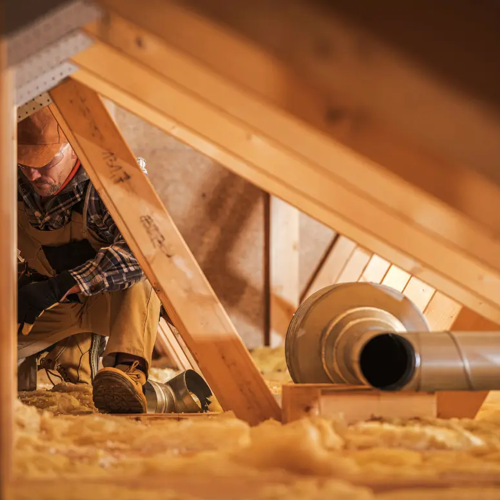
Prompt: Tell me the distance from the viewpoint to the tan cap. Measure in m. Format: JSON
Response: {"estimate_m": 3.40}

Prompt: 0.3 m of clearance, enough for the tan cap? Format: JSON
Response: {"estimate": true}

